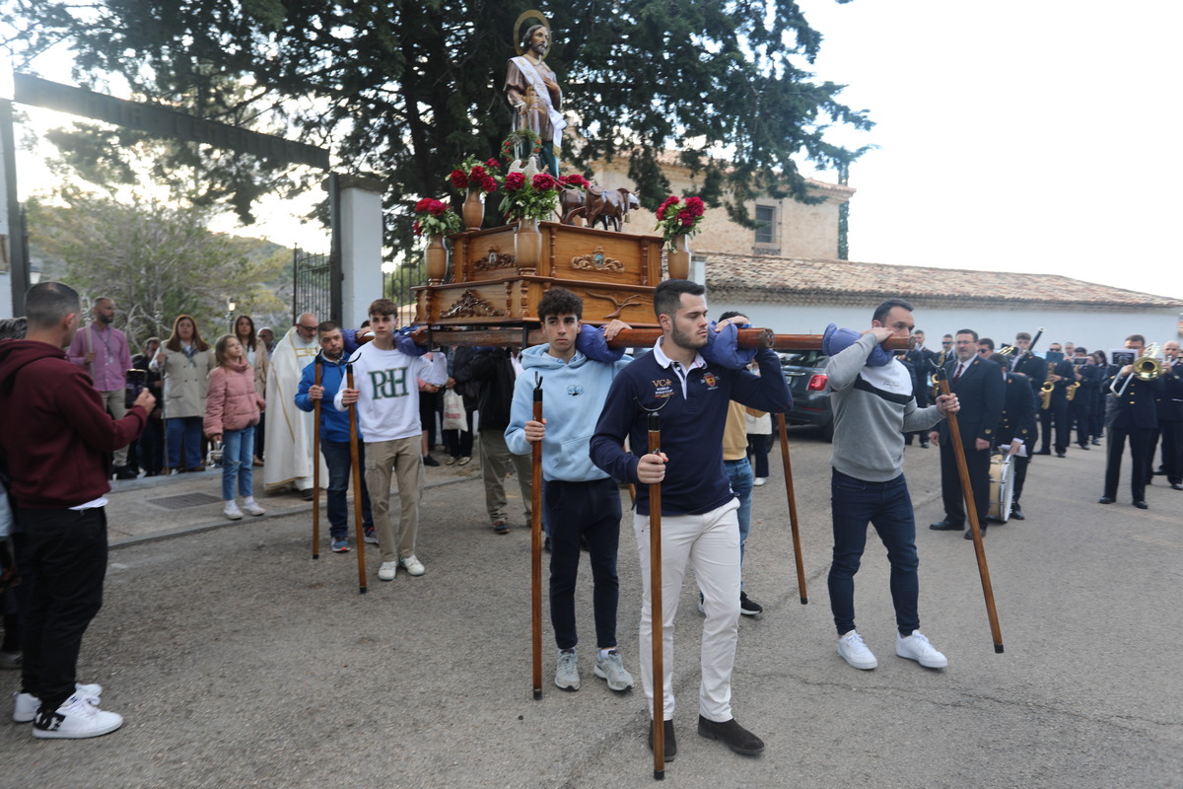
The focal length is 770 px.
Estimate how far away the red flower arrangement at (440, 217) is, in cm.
561.3
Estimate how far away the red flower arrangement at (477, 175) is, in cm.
551.0
